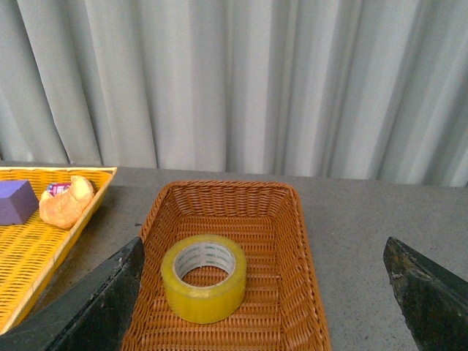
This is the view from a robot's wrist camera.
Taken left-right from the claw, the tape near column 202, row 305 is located 4.6 centimeters to the left.
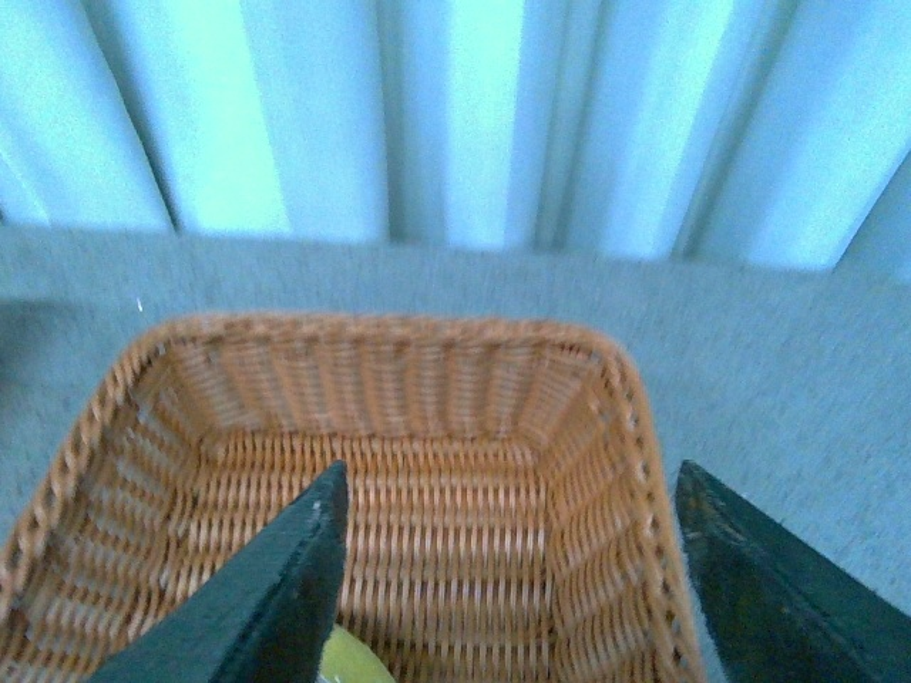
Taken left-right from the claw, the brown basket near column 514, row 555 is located 1.8 centimeters to the right.
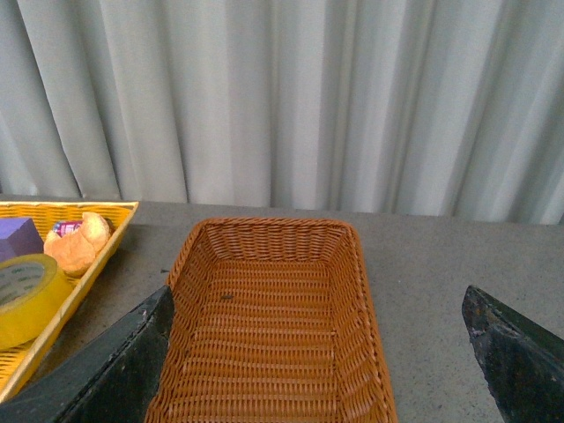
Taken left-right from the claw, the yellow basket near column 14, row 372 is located 25.6 centimeters to the left.
